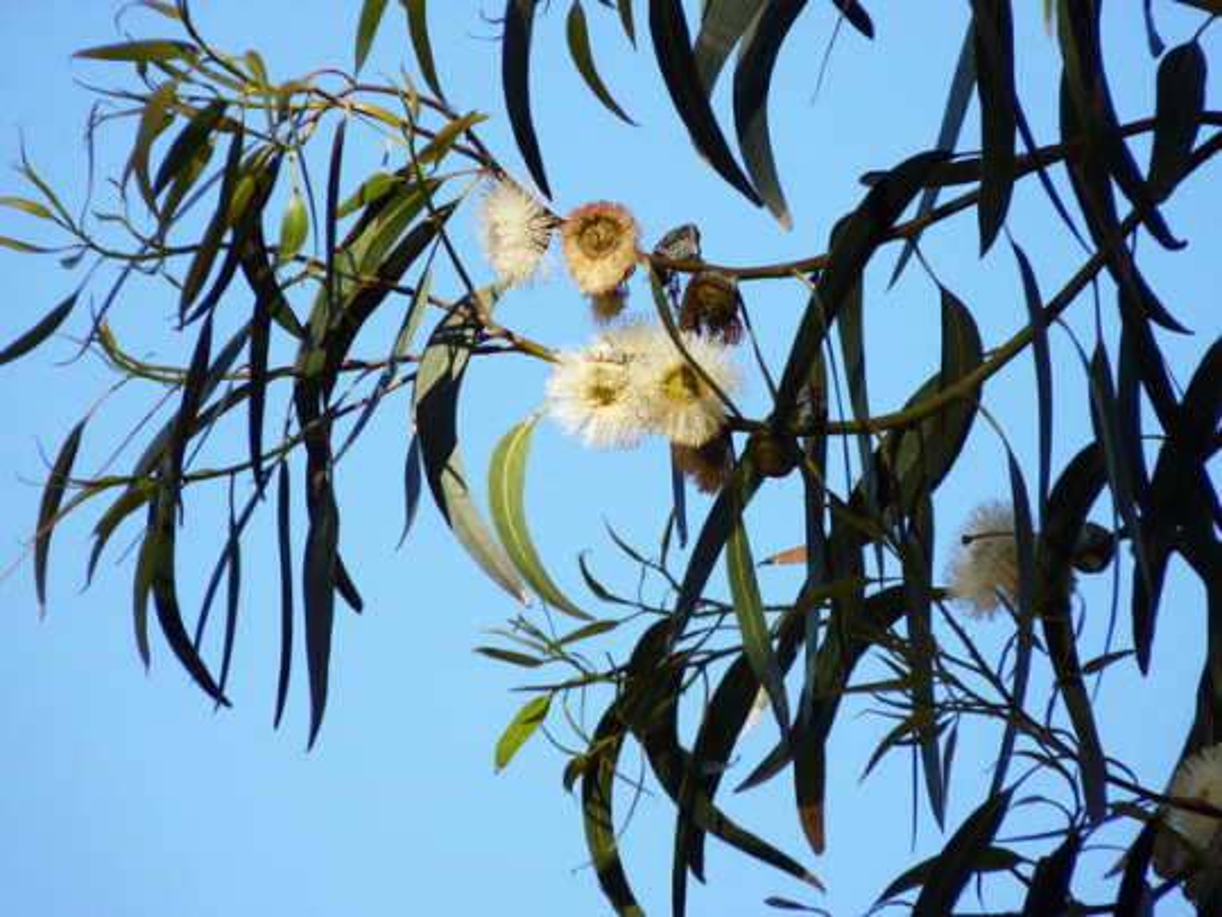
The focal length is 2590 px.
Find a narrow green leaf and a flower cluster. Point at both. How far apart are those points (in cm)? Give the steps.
Narrow green leaf: pixel (1060, 621), depth ≈ 92.9 cm
Flower cluster: pixel (643, 388), depth ≈ 85.1 cm
Difference in the image plane ≈ 17.1 cm
Depth difference = 92.9 − 85.1 = 7.8 cm
Straight-line distance = √(difference in the image plane² + depth difference²) = √(17.1² + 7.8²) = 18.8 cm
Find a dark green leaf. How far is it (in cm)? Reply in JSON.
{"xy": [444, 438], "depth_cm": 95.2}
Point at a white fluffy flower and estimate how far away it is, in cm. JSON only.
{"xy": [985, 562], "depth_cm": 88.6}
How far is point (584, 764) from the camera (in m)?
0.991
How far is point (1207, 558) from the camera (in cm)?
92.3
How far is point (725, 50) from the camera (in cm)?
93.3
